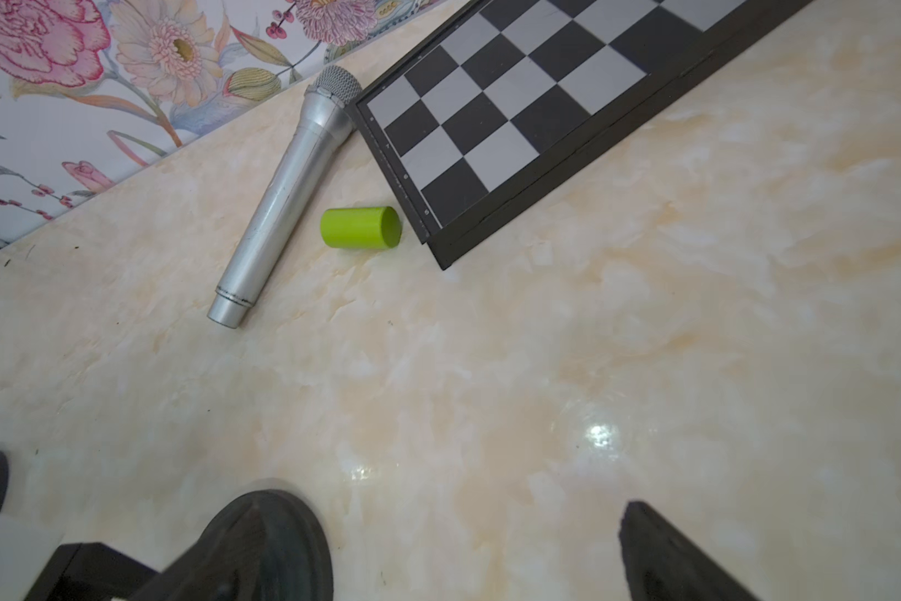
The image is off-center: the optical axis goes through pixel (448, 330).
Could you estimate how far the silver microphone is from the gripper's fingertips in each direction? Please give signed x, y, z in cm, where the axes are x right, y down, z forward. [-10.4, -20.4, 23.0]
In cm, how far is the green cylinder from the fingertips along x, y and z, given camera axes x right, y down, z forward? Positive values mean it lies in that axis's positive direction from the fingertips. [-6.8, -11.4, 18.7]
